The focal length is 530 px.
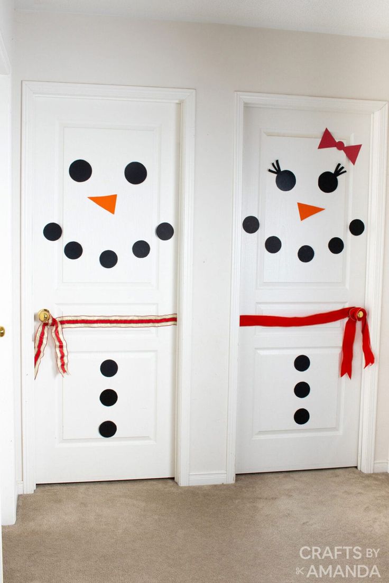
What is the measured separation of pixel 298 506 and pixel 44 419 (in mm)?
1330

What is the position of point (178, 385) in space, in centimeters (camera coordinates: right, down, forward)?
(-8, 49, 278)

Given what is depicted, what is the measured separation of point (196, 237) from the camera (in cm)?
271

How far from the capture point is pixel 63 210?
8.82ft

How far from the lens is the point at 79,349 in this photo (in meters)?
2.76

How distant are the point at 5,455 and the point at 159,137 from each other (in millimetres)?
1707

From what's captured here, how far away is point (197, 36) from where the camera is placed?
2.63 metres

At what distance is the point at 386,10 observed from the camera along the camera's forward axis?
8.16 ft

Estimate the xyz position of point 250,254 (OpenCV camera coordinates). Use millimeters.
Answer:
(298, -199, 2859)

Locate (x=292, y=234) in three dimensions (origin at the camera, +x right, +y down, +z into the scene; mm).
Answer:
(527, -310, 2889)

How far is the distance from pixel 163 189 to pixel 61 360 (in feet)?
3.33

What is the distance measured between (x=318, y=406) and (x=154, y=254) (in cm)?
124

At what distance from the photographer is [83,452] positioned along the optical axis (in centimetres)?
279

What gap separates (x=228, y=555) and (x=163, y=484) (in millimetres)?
702

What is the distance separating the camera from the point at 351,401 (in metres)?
3.01

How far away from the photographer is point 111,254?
274cm

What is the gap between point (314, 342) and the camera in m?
2.96

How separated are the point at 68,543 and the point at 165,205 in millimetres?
1631
